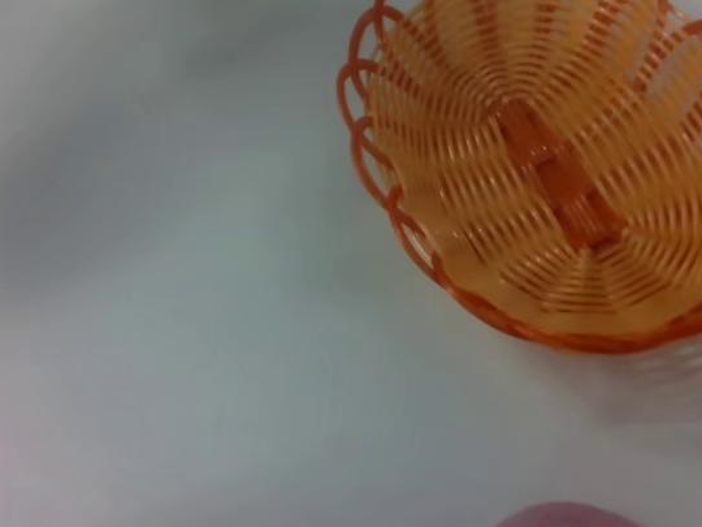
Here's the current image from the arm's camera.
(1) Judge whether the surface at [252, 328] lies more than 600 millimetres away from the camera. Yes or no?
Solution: no
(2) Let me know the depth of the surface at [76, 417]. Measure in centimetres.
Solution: I'd estimate 29.3 centimetres.
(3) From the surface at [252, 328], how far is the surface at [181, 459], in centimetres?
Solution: 5.3 centimetres or so.
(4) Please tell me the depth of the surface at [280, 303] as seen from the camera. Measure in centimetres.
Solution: Estimated at 29.4 centimetres.
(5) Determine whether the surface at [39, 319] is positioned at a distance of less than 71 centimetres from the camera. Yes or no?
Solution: yes
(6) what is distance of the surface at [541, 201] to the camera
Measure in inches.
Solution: The depth is 11.3 inches.
